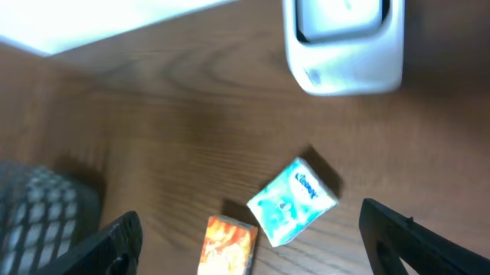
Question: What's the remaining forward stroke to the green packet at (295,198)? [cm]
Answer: 11.2 cm forward.

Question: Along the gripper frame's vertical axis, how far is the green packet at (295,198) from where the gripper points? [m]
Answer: Go 0.076 m down.

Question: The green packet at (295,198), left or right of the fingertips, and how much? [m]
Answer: For the green packet at (295,198): 0.047 m right.

